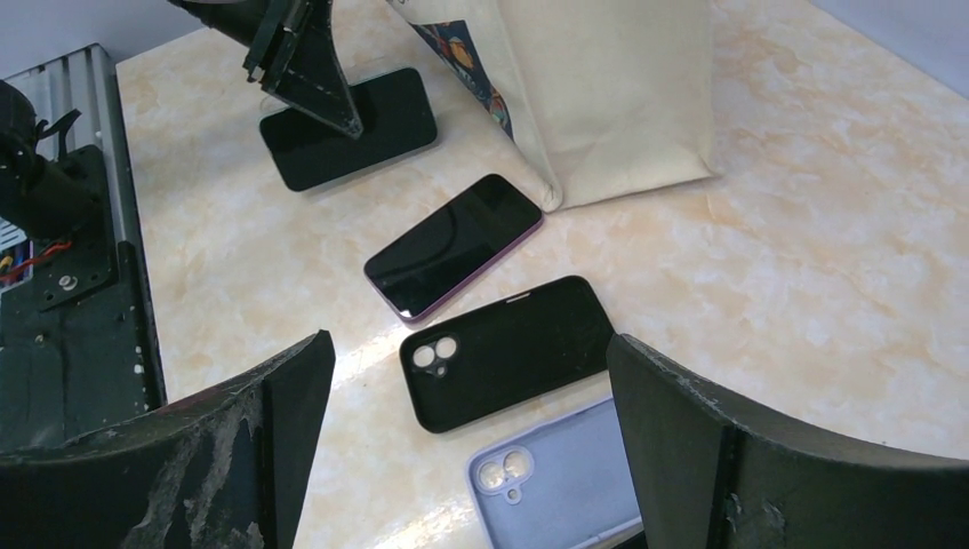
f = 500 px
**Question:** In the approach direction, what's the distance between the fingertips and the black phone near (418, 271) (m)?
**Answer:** 0.181 m

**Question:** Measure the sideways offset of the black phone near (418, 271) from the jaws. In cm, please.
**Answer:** 4.9 cm to the left

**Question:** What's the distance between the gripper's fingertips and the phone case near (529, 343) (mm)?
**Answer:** 216 mm

